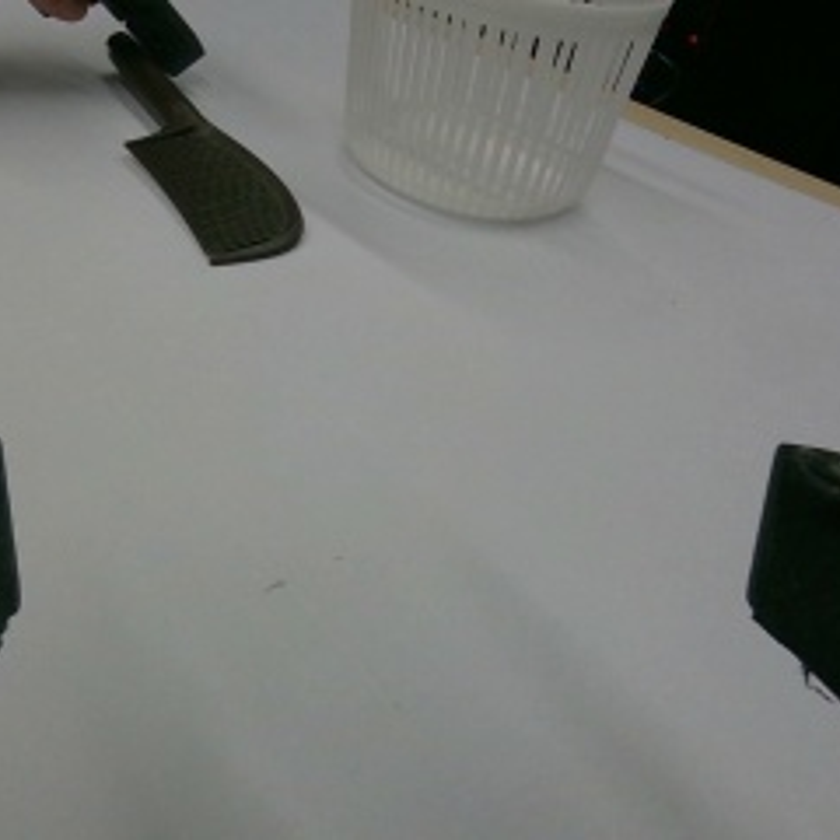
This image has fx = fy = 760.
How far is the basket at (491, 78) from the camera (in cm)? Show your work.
Physical size ~ 12.2 cm
Opposite edges: (348, 110), (621, 110)
Size in the image = 621 - 348 = 273 px
Distance = focal length * physical size / size in the image = 760 * 12.2 / 273 = 34.0 cm
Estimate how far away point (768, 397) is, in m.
0.273
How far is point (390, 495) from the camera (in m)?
0.220
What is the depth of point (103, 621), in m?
0.180
